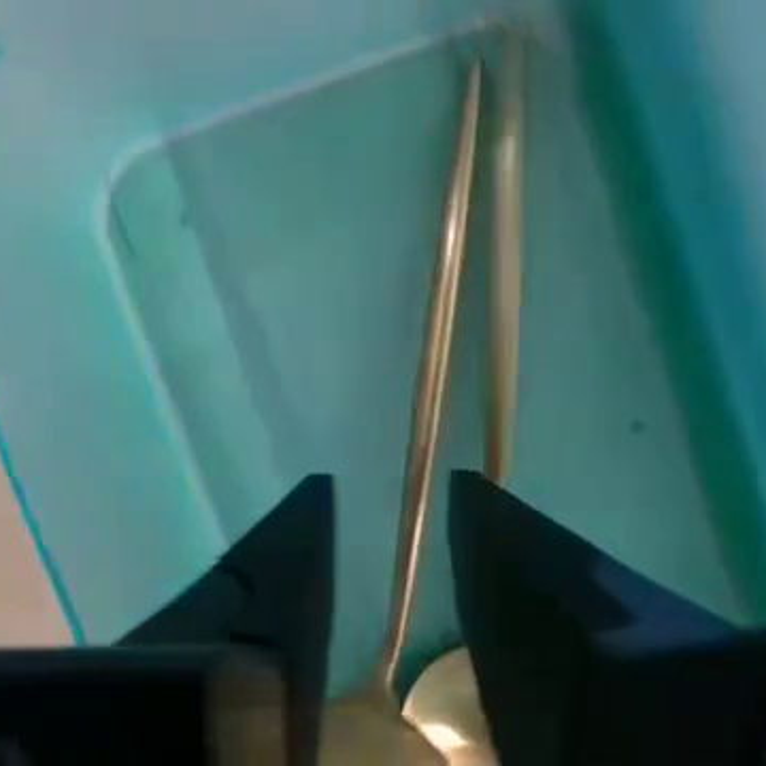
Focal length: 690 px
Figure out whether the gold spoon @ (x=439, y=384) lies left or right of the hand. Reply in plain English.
Relative to the end effector, the gold spoon @ (x=439, y=384) falls on the right.

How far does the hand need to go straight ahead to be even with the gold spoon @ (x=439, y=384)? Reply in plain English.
Depth-wise, along the approach, the gold spoon @ (x=439, y=384) lies in front of the fingers by 0.055 metres.

